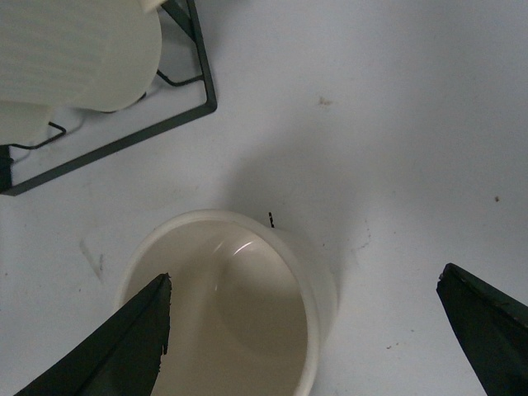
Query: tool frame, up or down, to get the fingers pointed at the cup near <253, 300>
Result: down
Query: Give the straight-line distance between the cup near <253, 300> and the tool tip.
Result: approx. 127 millimeters
